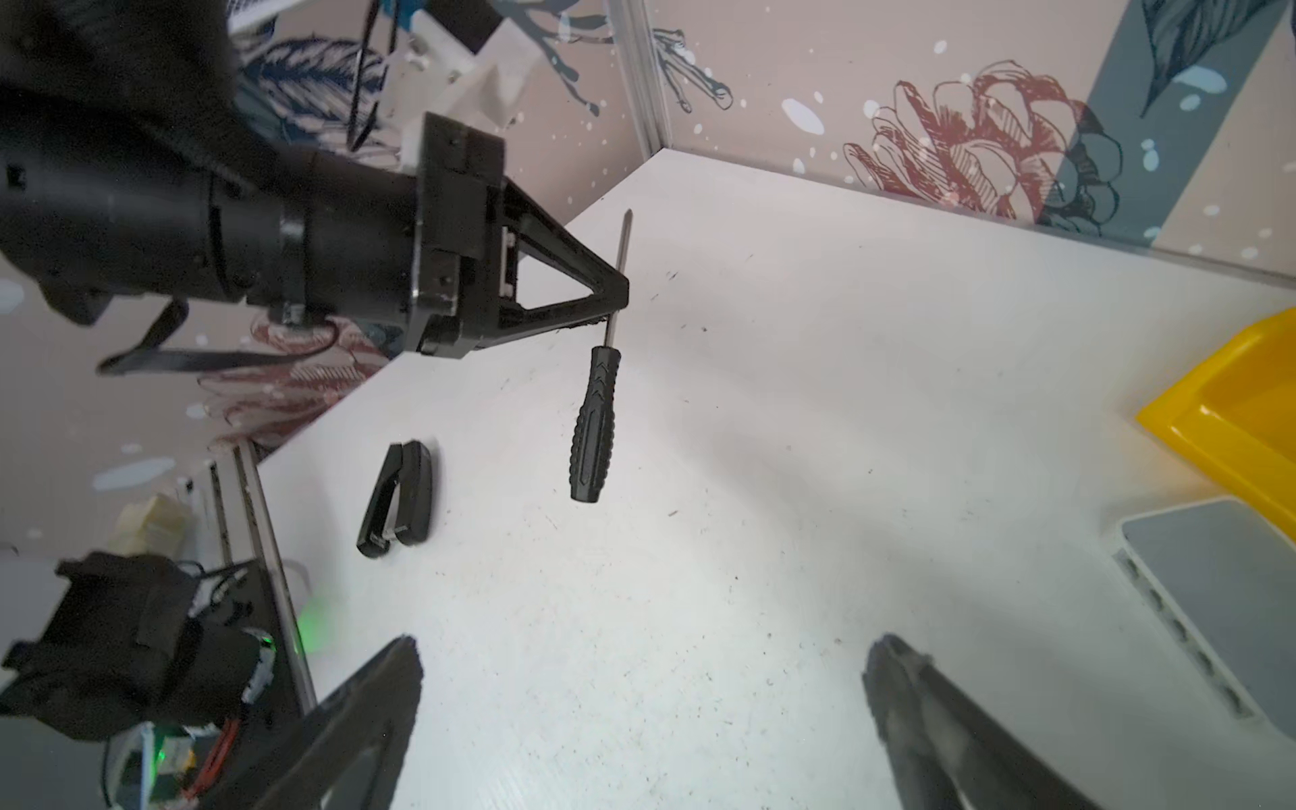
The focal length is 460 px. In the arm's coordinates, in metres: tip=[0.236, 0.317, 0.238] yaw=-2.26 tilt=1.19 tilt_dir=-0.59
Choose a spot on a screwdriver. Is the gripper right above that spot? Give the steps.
Screwdriver: pixel (591, 443)
Going straight down, the gripper lands at: (738, 757)
Error right in the picture: about -0.040 m
Error up in the picture: about 0.105 m
Picture right, in the arm's axes = (cos(yaw), sin(yaw)) = (cos(-2.26), sin(-2.26)) = (-0.636, -0.772)
Picture up, in the arm's axes = (-sin(yaw), cos(yaw)) = (0.772, -0.636)
Move = error right * picture right + error up * picture up = -0.040 * (-0.636, -0.772) + 0.105 * (0.772, -0.636) = (0.106, -0.036) m
Goal = tip + move = (0.236, 0.317) + (0.106, -0.036) = (0.342, 0.281) m
Length of the move = sqrt(0.106^2 + (-0.036)^2) = 0.112 m
Lined up (within 0.02 m)? 0.112 >= 0.02, so no
